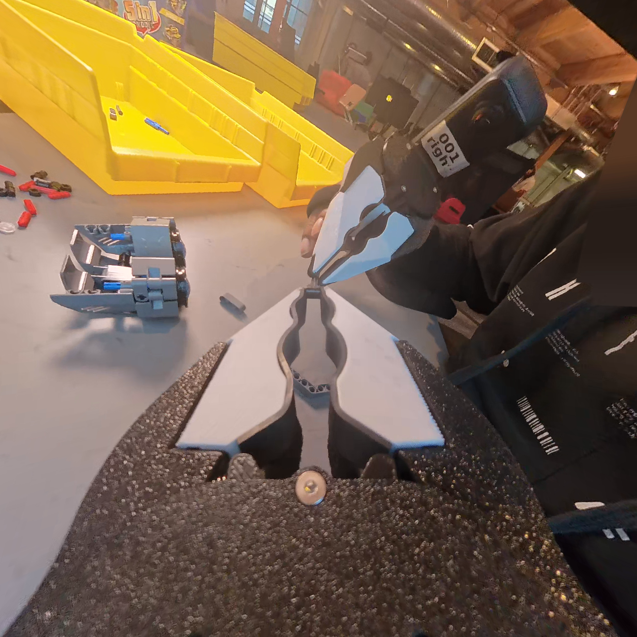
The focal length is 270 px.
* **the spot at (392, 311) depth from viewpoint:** 378 mm
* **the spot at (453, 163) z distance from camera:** 221 mm
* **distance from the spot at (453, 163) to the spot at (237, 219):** 256 mm
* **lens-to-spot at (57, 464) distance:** 124 mm
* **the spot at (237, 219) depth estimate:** 354 mm
